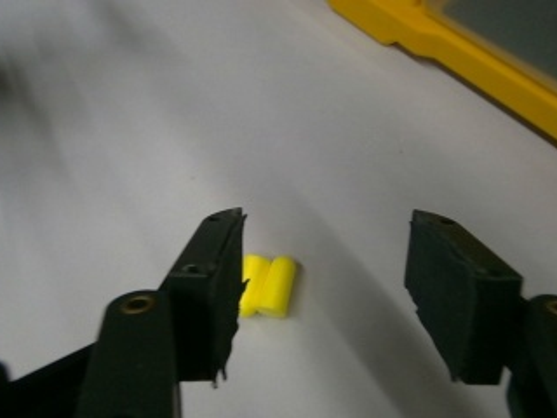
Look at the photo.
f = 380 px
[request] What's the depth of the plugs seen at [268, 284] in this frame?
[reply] 15.3cm
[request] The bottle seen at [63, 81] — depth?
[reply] I can't see the bottle here.
